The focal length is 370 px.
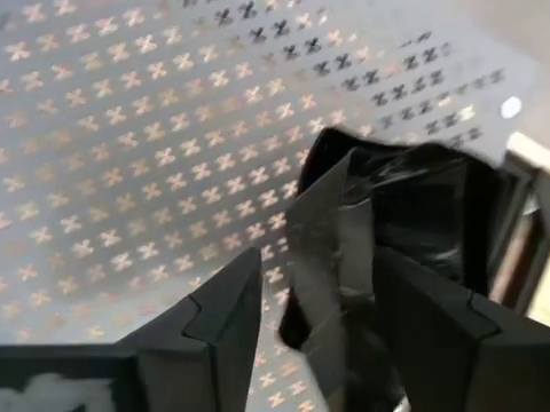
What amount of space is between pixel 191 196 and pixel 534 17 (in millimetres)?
426

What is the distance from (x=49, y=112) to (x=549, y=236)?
0.449 meters

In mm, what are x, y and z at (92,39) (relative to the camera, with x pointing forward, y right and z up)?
(150, -73, 66)

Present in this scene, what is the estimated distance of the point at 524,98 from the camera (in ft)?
0.647

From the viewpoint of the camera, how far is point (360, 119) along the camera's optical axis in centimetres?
17.9

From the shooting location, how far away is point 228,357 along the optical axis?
68 millimetres

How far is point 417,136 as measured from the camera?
7.31 inches

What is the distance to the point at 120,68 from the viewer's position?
0.504ft

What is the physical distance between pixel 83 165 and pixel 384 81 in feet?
0.461

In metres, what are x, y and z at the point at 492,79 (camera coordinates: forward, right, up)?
(0.192, 0.115, 0.067)

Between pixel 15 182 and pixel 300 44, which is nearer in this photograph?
pixel 15 182

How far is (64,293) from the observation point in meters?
0.156

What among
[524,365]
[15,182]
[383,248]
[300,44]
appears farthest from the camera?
[300,44]

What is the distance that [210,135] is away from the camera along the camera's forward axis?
0.538 ft

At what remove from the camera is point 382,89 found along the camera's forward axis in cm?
18.0

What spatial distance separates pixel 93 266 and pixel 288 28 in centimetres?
13.3

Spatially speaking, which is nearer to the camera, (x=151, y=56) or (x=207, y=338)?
(x=207, y=338)

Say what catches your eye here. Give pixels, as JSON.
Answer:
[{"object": "small black plate", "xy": [407, 218]}]
